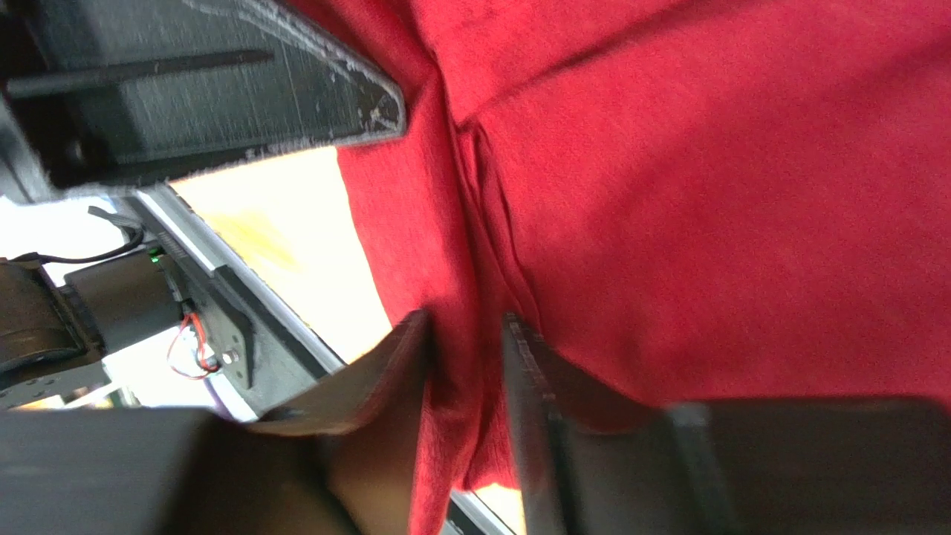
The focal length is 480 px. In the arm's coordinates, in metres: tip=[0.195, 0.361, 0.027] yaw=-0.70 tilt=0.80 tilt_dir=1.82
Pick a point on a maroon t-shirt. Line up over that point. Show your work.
Maroon t-shirt: pixel (692, 190)
Where the gripper would land: (467, 321)
Offset right in the picture ≈ 0.055 m
Offset up in the picture ≈ 0.051 m
Picture right, in the arm's axes = (cos(yaw), sin(yaw)) = (cos(-0.70), sin(-0.70)) = (0.765, -0.644)
Picture up, in the arm's axes = (-sin(yaw), cos(yaw)) = (0.644, 0.765)
Move = offset right × picture right + offset up × picture up = 0.055 × (0.765, -0.644) + 0.051 × (0.644, 0.765) = (0.075, 0.004) m
New position = tip + move = (0.195, 0.361) + (0.075, 0.004) = (0.270, 0.365) m
Distance to move = √(0.075² + 0.004²) = 0.075 m
Lined up before the move (within 0.02 m)? 0.075 ≥ 0.02, so no
